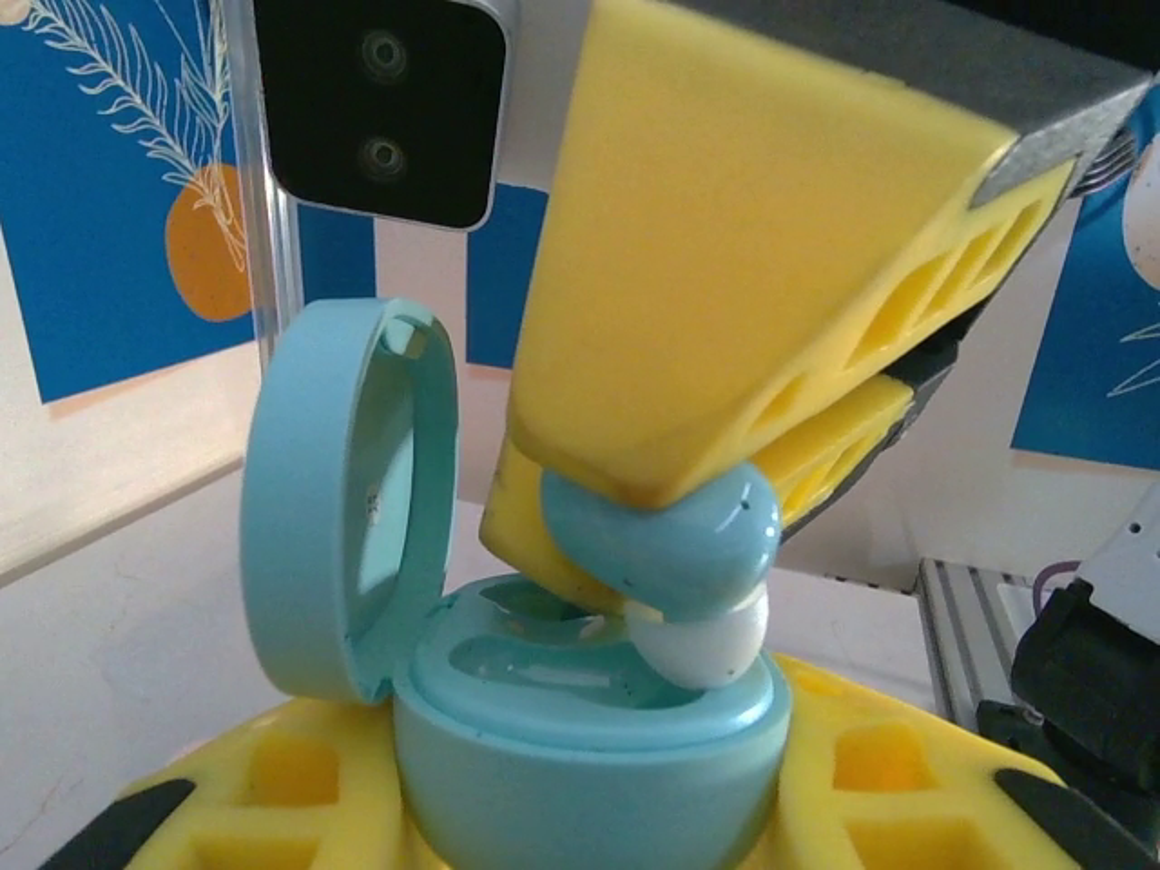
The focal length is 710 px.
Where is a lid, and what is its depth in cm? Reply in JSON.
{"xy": [332, 515], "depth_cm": 6.2}
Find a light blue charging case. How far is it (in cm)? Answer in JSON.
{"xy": [550, 753], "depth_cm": 6.1}
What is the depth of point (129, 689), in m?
0.467
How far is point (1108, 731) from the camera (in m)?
0.331
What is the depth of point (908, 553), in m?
0.699
